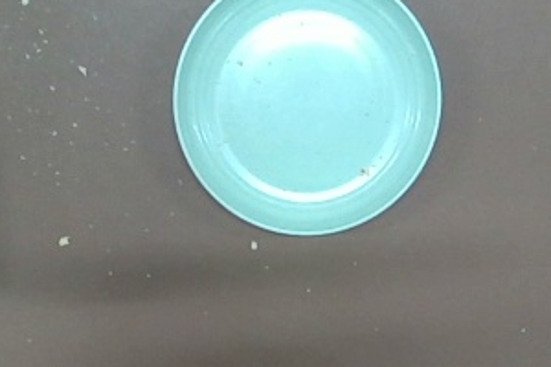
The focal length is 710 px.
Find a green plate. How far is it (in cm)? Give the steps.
Position in the image: (309, 85)
Endpoints: (175, 99), (439, 99)
Size in the image = 439 − 175 = 264 px
Physical size ≈ 19.8 cm
Depth = focal length × physical size / size in the image = 710 × 19.8 / 264 = 53.2 cm
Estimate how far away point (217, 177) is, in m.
0.548
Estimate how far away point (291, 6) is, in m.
0.524
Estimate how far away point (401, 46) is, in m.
0.530
